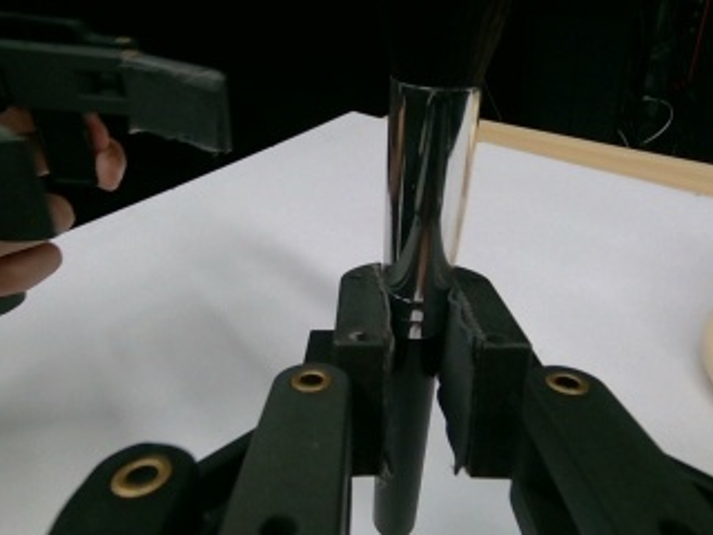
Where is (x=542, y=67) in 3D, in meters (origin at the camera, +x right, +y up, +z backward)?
(0.499, 0.535, -1.287)

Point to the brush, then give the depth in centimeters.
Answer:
(426,224), 7.0 centimeters

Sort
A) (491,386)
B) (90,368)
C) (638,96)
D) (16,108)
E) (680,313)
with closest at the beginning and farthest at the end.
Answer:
(491,386)
(16,108)
(680,313)
(90,368)
(638,96)

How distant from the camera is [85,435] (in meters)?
0.25

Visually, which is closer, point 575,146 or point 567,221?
point 567,221

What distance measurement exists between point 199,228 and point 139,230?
6.0cm

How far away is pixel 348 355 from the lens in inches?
2.64

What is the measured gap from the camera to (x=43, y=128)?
186 millimetres

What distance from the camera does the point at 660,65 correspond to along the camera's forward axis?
147.9cm

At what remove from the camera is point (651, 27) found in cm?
147.3

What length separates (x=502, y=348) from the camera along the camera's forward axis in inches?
2.75

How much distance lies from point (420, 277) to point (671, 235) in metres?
0.31

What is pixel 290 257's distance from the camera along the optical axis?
14.23 inches

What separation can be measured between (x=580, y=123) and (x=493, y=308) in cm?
141.2

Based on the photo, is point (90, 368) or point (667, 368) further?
point (90, 368)

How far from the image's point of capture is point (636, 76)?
57.63 inches

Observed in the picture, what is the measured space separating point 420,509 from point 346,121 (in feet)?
1.57

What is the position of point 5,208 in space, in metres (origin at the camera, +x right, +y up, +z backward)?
(-0.074, 0.012, -0.102)
